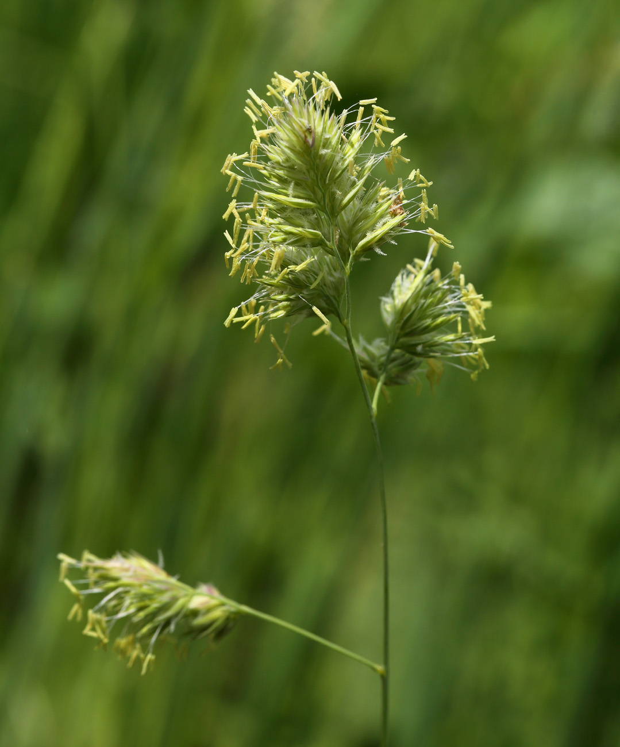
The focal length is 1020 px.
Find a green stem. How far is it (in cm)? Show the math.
Pixel: (305, 634)
Endpoints: (221, 597), (382, 669)
Apparent size = sqrt((382 - 221)**2 + (669 - 597)**2) = 176 px
Physical size ~ 2.0 cm
Distance from the camera = focal length * physical size / apparent size = 1020 * 2.0 / 176 = 11.6 cm
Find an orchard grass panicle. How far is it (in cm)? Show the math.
Pixel: (157, 607)
Endpoints: (60, 580), (381, 667)
Apparent size = sqrt((381 - 60)**2 + (667 - 580)**2) = 333 px
Physical size ~ 4.1 cm
Distance from the camera = focal length * physical size / apparent size = 1020 * 4.1 / 333 = 12.6 cm
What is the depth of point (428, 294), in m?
0.120
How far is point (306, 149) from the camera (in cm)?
10.8
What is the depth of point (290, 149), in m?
0.109
